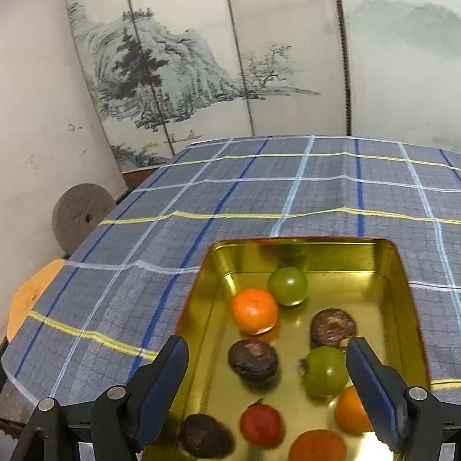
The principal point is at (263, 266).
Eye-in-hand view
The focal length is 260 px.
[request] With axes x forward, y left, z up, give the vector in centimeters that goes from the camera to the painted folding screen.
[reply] (60.6, -26.8, 68.2)
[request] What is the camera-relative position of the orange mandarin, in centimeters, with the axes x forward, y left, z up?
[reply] (21.3, 1.0, -3.3)
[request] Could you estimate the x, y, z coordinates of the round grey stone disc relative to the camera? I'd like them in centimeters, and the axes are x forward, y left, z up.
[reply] (126.4, 108.8, 31.6)
